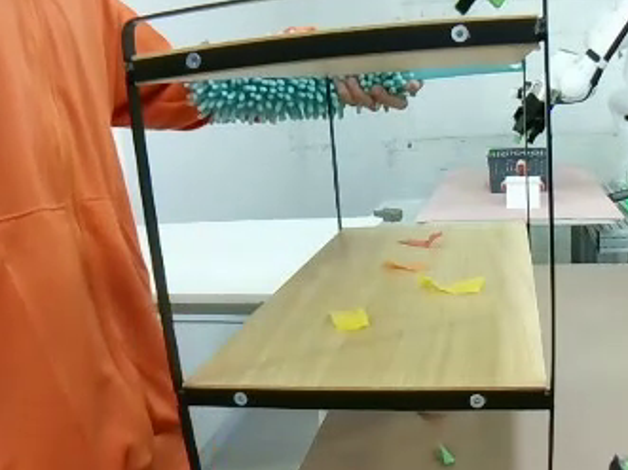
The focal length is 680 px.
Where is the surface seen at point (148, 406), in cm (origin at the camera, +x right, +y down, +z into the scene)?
(-16.4, 16.5, 64.4)

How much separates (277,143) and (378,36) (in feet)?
9.998

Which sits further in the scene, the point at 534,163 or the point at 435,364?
the point at 534,163

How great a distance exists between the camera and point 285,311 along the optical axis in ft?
1.563

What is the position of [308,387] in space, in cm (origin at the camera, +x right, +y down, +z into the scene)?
(-0.4, 8.0, 35.4)

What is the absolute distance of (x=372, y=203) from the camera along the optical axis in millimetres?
3667

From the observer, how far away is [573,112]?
128.63 inches

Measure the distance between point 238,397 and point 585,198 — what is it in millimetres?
1870

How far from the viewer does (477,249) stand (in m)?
0.589

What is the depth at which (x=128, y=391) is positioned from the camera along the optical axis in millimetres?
602

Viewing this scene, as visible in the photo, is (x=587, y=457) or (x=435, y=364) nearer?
(x=435, y=364)

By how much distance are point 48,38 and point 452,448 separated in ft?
1.700

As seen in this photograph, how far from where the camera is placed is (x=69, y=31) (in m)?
0.613

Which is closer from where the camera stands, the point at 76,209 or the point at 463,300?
the point at 463,300

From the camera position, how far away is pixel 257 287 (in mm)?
1048

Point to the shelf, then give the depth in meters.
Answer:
(365,328), 0.427 meters

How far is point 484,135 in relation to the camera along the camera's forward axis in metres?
3.477

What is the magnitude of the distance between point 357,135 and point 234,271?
251.1 centimetres
